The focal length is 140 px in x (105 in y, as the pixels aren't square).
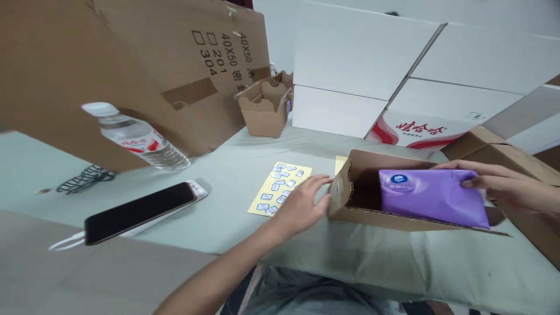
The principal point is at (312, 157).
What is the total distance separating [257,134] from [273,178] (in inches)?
10.17

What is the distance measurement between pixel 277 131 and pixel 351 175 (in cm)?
38.0

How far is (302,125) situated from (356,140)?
258 millimetres

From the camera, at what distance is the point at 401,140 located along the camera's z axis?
618 millimetres

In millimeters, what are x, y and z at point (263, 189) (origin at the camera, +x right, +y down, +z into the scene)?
(-132, 114, 375)

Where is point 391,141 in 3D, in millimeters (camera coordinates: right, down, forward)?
(363, -99, 636)

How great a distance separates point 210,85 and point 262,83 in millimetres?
248

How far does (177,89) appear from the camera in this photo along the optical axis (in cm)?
30.7

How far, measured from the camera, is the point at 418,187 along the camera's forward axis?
0.685ft

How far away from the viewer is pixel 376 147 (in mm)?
604

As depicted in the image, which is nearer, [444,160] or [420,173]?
[420,173]

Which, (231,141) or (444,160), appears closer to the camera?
(231,141)

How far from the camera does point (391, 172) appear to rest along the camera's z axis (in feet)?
0.771

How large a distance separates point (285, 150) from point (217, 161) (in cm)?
21.9

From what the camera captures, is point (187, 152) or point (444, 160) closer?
point (187, 152)

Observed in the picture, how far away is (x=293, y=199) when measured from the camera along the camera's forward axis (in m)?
0.213

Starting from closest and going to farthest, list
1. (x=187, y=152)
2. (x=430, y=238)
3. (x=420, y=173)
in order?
(x=420, y=173), (x=430, y=238), (x=187, y=152)

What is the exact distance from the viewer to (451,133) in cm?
54.8

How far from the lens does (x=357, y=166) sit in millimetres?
298

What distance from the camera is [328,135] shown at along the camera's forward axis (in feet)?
2.030

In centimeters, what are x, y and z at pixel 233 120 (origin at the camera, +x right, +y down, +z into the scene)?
(-29.5, -18.2, 51.6)

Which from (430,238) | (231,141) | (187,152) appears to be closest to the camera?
(430,238)

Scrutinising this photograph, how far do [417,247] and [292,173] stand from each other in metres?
0.384
